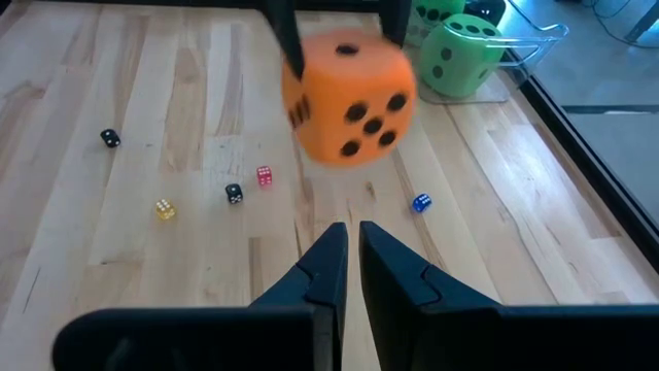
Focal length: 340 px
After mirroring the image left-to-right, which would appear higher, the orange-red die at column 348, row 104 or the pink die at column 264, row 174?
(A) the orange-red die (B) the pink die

A

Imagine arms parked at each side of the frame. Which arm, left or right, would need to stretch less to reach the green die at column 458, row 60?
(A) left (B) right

B

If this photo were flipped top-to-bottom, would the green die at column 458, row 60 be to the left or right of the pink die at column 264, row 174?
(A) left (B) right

B

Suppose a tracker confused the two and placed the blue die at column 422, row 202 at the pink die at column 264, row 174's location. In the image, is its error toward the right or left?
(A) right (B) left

B

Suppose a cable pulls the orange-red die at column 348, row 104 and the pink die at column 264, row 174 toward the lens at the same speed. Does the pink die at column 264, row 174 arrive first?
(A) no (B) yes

A

